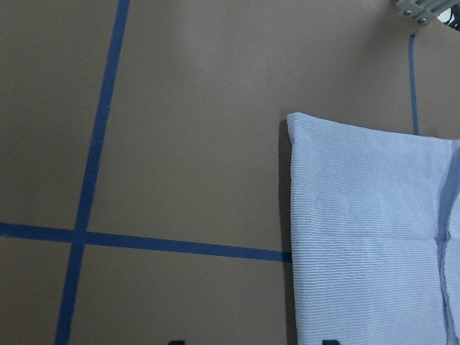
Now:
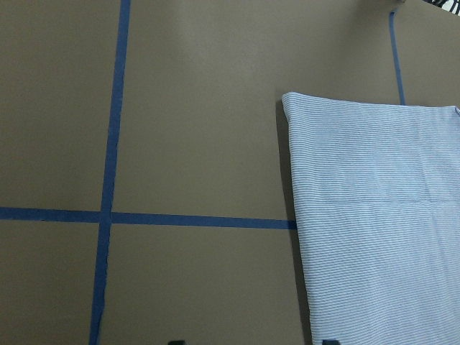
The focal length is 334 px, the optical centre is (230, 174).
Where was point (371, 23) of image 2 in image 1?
[389, 44]
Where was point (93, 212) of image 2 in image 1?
[66, 230]
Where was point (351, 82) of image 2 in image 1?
[363, 105]
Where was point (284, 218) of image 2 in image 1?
[279, 249]
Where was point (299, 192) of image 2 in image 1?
[297, 222]
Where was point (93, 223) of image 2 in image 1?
[65, 243]
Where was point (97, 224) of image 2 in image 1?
[69, 244]
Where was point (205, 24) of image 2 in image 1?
[211, 32]
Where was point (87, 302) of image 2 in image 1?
[48, 332]
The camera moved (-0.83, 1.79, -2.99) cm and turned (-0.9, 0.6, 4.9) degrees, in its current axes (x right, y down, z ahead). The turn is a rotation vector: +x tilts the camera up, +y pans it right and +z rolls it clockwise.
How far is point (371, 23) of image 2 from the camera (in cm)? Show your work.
Same point in image 1: (389, 44)
Lens distortion: small
Corrected for the turn = (389, 44) rotated by (0.9, -0.6, -4.9) degrees = (374, 26)
Shift in x = 374 − 371 = 3 px, too small to triangulate
Depth ≈ 50.9 cm
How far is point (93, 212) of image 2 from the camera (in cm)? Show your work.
Same point in image 1: (66, 230)
Lens distortion: small
Corrected for the turn = (66, 230) rotated by (0.9, -0.6, -4.9) degrees = (67, 239)
Shift in y = 239 − 212 = 27 px
Pixels from centre = 239 − 174 = 65 px
Depth = (focal length × move down − pixels from centre × move ahead) / shift = (334 × 1.79 − 65 × (-2.99)) / 27 = (597.86 − (-194.35)) / 27 = 792.21 / 27 = 29.3 cm
